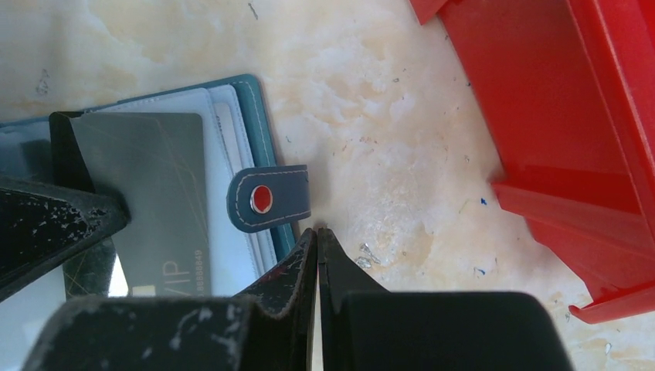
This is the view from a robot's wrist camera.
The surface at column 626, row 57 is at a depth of 73 mm.
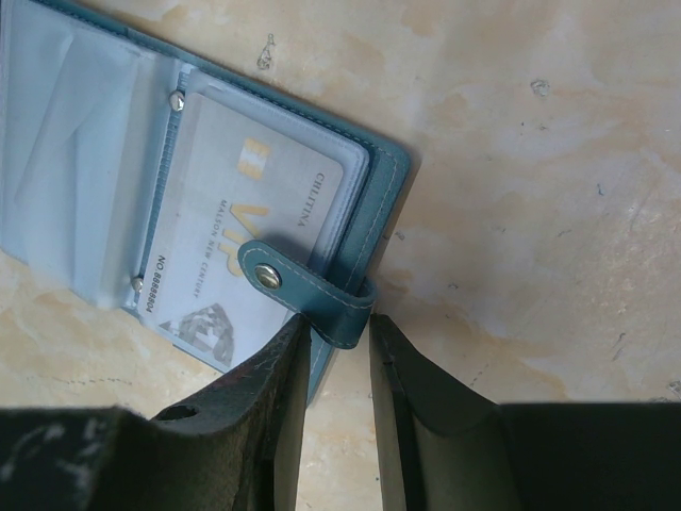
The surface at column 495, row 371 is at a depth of 142 mm.
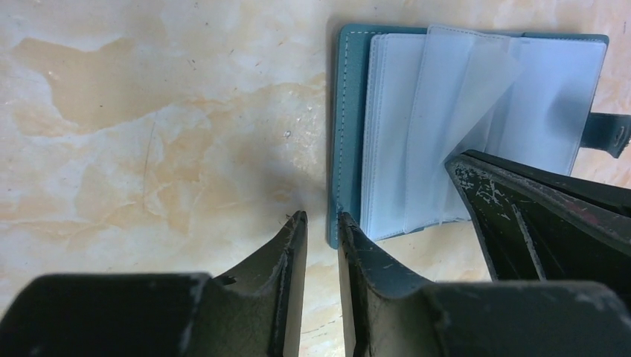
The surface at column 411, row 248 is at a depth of 188 mm.
